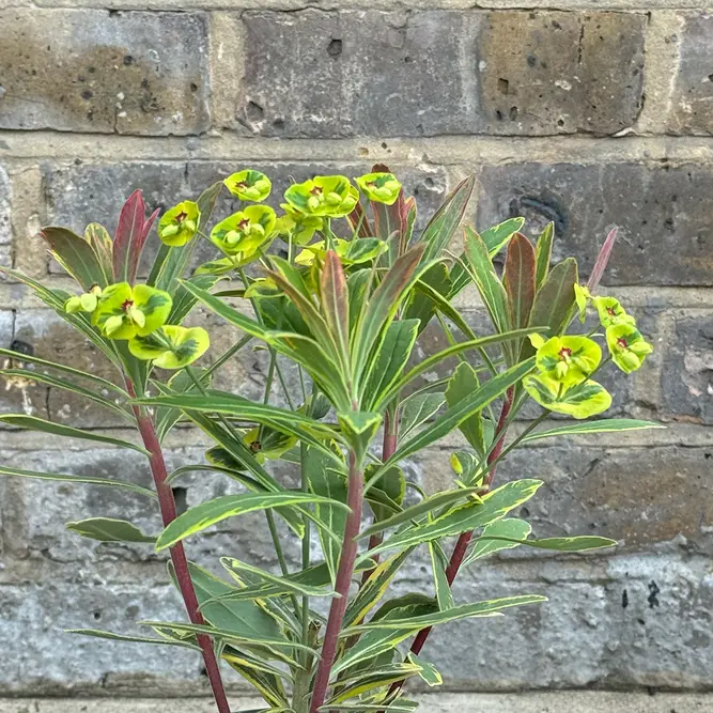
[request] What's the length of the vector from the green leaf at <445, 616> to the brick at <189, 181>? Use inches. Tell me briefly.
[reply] The distance from the green leaf at <445, 616> to the brick at <189, 181> is 13.2 inches.
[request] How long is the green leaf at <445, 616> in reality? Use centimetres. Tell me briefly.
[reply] At its longest, the green leaf at <445, 616> measures roughly 8.1 centimetres.
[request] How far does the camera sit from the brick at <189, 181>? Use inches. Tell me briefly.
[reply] Seen from the camera, the brick at <189, 181> lies at a depth of 28.2 inches.
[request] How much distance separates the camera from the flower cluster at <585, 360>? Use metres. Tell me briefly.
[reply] Measured from the camera, the flower cluster at <585, 360> is 0.435 metres away.
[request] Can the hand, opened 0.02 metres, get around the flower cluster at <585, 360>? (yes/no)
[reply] no
